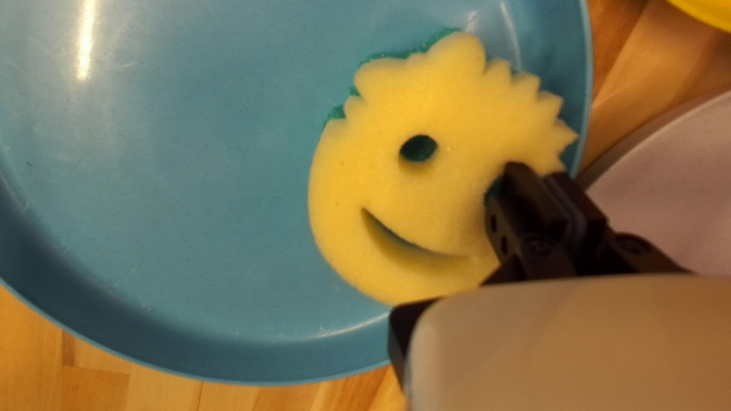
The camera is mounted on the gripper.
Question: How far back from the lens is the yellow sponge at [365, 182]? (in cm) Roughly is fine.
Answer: 15 centimeters

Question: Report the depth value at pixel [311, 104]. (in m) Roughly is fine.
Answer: 0.17 meters

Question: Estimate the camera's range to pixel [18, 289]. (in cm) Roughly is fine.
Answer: 17 centimeters

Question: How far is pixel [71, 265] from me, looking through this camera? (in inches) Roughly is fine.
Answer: 8 inches

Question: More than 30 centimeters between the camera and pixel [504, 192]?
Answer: No

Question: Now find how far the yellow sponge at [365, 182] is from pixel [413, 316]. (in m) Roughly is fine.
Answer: 0.06 meters

